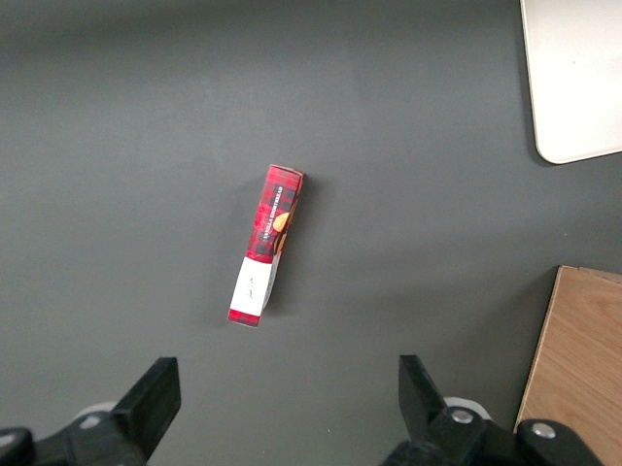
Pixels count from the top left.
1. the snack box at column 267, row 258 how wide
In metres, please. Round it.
Approx. 0.04 metres.
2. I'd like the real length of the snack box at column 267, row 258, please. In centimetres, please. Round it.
Approx. 22 centimetres.
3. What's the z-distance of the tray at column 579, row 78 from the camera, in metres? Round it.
Approx. 0.52 metres.
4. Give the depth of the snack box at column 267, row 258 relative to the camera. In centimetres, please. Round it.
Approx. 48 centimetres.
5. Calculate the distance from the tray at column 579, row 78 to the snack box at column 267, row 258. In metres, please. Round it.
Approx. 0.49 metres.
